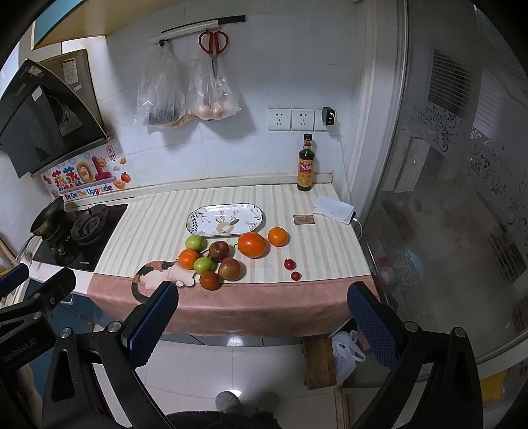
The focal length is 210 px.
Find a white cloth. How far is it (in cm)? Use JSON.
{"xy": [338, 210], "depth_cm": 73.3}
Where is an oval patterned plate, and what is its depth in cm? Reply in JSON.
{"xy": [222, 219], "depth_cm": 74.2}
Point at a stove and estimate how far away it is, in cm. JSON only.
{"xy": [94, 224], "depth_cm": 73.7}
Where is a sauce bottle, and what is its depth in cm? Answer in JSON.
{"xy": [307, 155], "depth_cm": 74.2}
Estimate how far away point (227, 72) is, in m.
0.553
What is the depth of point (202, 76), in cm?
49.1
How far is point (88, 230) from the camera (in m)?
0.709
